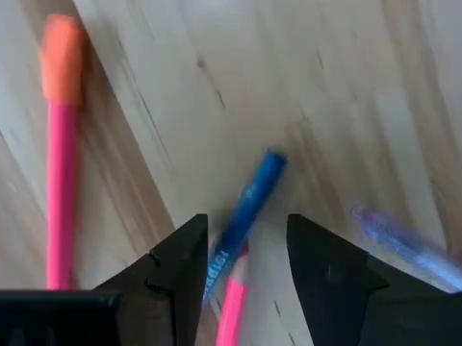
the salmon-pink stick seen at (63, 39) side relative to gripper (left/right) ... Left.
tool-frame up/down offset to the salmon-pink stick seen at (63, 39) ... Up: 0.062 m.
